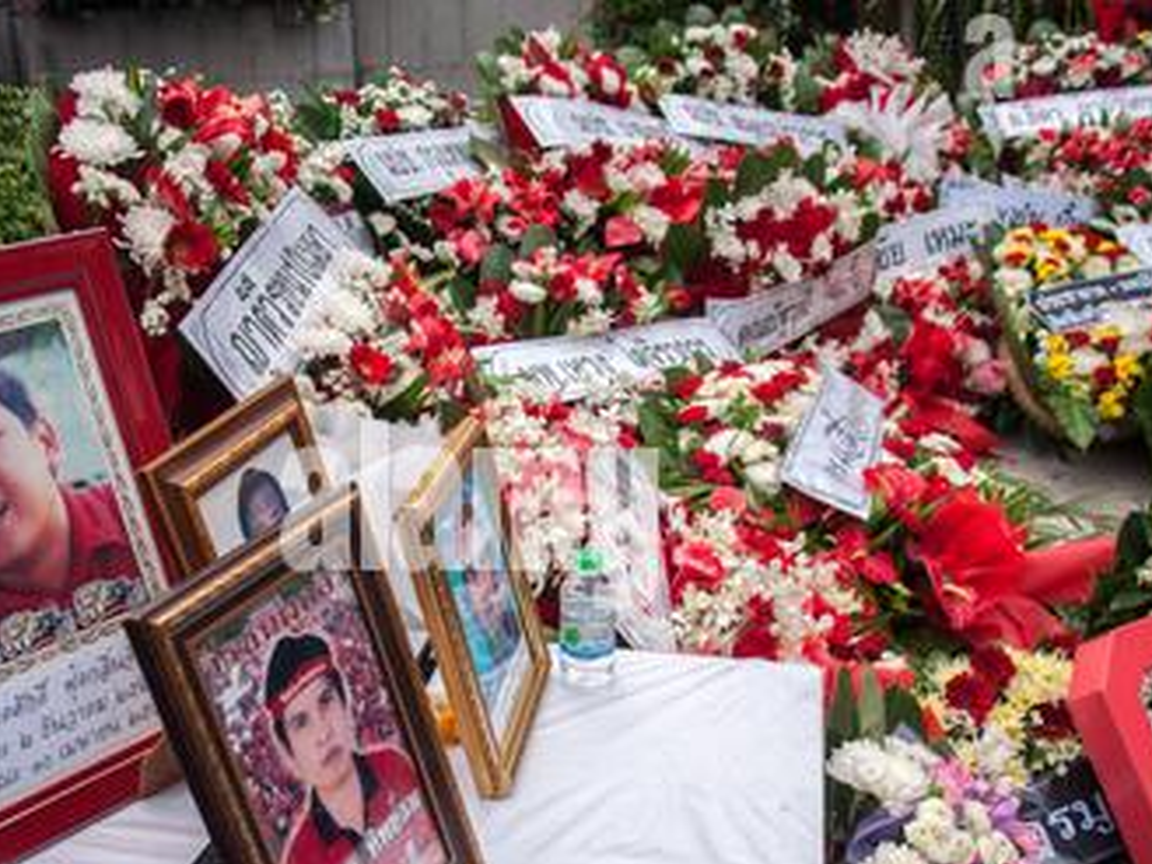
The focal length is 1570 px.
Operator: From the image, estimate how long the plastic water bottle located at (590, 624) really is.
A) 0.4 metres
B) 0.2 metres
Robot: B)
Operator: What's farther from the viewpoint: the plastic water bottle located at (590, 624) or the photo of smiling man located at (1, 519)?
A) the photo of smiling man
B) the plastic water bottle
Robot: B)
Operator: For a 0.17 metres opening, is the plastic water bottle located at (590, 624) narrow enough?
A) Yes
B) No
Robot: A)
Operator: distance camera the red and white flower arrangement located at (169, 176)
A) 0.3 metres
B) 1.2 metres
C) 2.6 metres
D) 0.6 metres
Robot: C)
